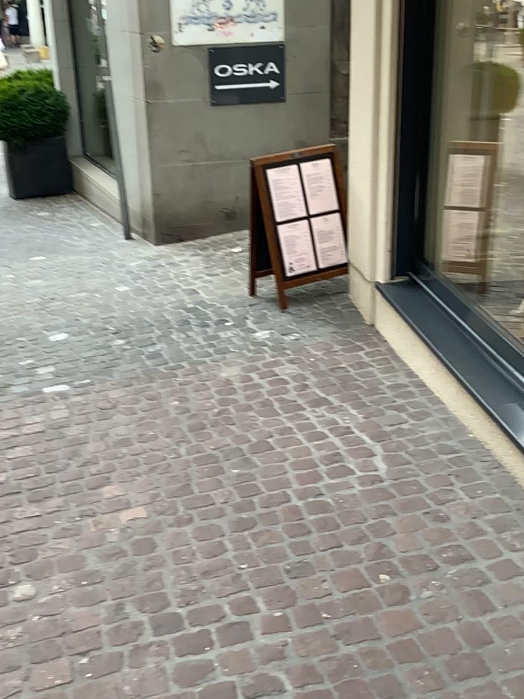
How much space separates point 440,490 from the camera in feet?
10.2

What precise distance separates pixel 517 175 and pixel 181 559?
2.61m

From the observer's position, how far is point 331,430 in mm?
3660

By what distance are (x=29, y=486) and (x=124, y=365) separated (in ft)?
4.22

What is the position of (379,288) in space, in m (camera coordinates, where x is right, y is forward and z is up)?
(0.60, 4.70, 0.31)

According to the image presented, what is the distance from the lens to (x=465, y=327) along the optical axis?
387 centimetres

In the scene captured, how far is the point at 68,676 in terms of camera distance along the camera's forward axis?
7.67 feet

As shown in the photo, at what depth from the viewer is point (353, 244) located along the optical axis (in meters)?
4.84

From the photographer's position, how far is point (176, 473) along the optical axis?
11.2ft

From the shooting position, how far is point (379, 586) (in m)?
2.63

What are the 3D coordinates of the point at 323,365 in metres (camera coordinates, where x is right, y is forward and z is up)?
(0.29, 4.39, -0.08)

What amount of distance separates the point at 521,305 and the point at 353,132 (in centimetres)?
131

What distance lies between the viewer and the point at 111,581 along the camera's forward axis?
2.75 m

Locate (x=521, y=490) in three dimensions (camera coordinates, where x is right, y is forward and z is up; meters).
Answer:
(0.86, 3.07, -0.47)

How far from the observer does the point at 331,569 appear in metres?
2.73
